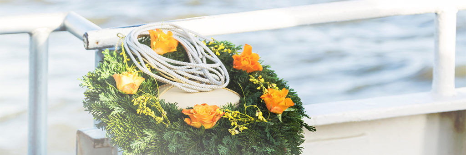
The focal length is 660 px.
**Which one's nearer, the railing post @ (445, 53) or the white coiled rope @ (177, 68)?**
I'd say the white coiled rope.

**how far away is the orange rose bloom @ (202, 116) from the camera in this shot**
Its depth is about 1.063 m.

**quick check: the spot at pixel (105, 68) or the spot at pixel (354, 14) closer to cam?**
The spot at pixel (105, 68) sits closer.

